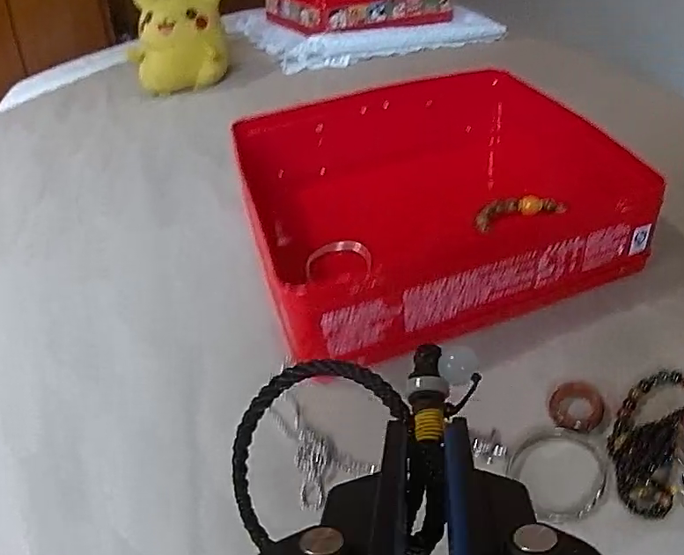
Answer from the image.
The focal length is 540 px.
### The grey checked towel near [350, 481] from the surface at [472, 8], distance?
I can't tell, because I don't see any grey checked towel.

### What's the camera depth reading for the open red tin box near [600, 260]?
305mm

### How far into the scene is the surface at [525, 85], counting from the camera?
415mm

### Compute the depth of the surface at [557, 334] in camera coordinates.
294mm

